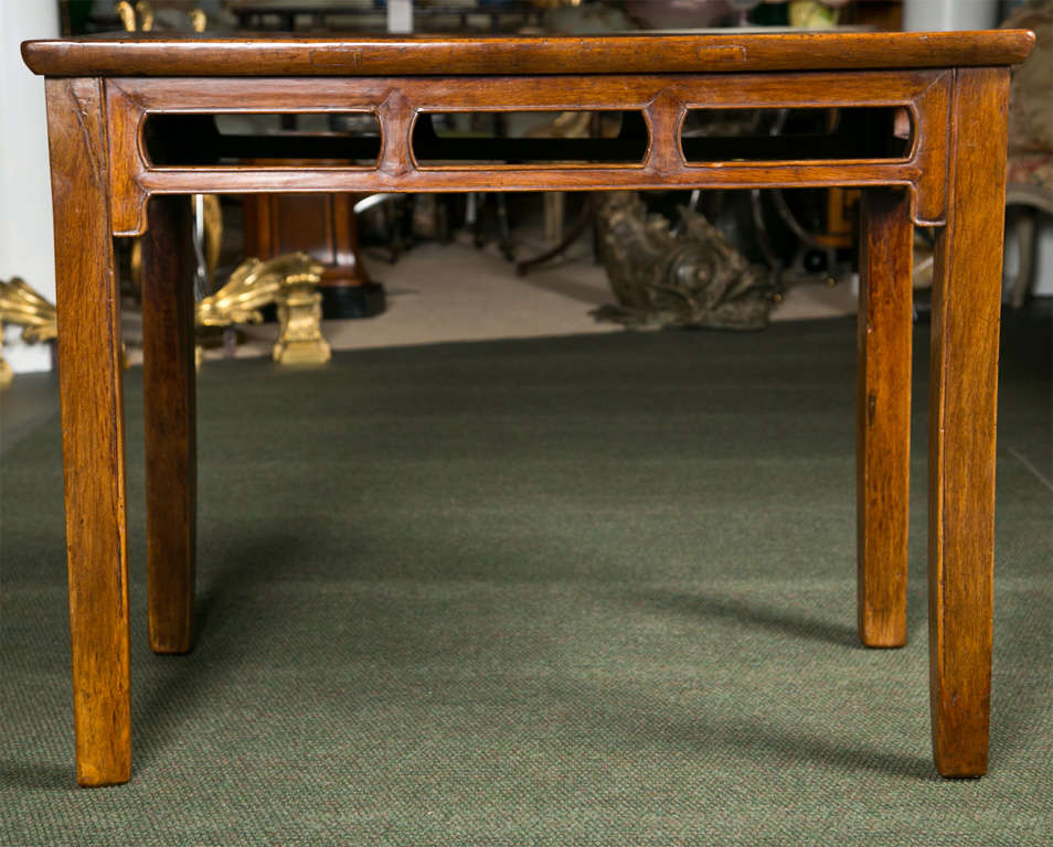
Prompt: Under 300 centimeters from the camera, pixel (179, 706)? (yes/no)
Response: Yes

